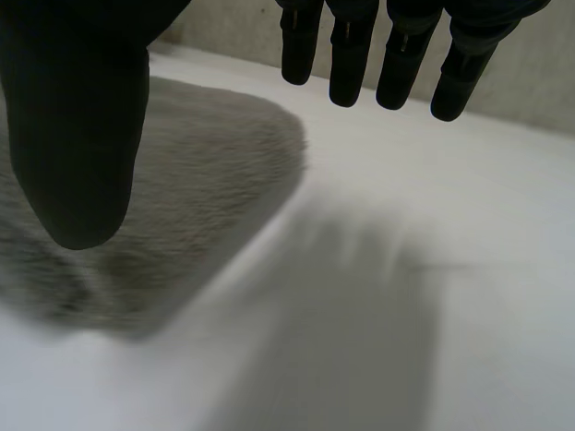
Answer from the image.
How far into the scene is the surface at (x=147, y=381), counting from the camera? -> 12.6 cm
depth from camera for the surface at (x=357, y=291) -> 17.8 cm
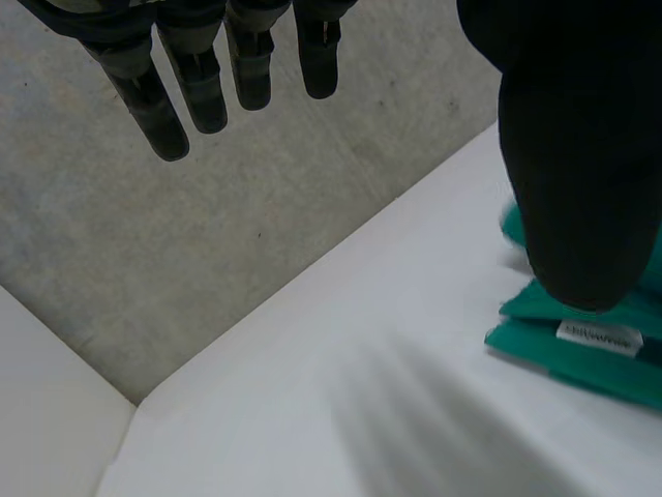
How far into the scene is the surface at (x=242, y=198), counting from the camera? -> 68.9 cm
depth from camera for the small white label @ (x=598, y=334) -> 23.3 cm
